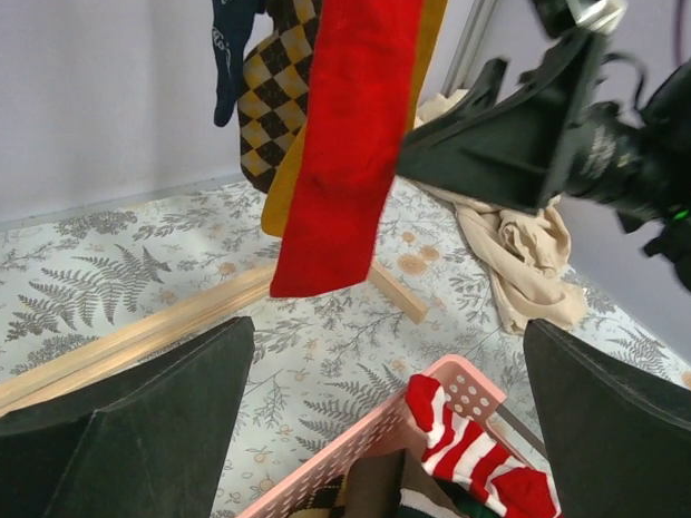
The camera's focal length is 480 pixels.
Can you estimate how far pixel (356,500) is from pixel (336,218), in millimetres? 187 millimetres
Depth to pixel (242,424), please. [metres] 0.439 metres
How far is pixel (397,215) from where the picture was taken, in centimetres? 70.5 centimetres
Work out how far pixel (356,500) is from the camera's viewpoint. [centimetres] 31.2 centimetres
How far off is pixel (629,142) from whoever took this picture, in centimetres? 27.9 centimetres
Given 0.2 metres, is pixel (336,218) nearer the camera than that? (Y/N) N
